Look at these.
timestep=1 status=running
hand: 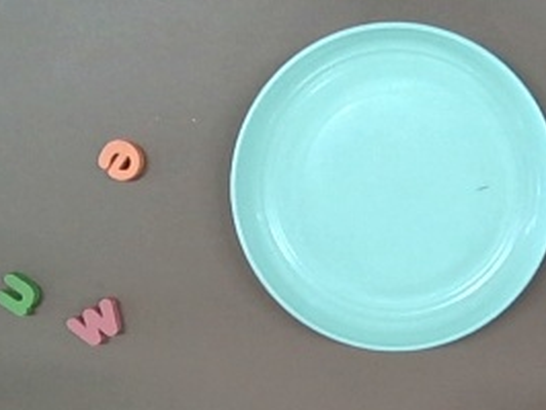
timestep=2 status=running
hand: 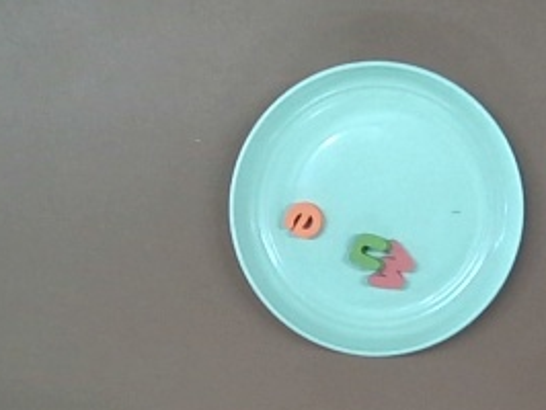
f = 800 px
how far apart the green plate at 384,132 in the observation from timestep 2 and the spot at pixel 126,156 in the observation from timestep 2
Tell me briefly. 18.4cm or so.
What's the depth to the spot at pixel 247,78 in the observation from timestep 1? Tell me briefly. 51.4cm, roughly.
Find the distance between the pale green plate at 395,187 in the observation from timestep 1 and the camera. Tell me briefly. 49.8cm from the camera.
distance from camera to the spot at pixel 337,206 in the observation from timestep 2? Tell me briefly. Around 55.9cm.
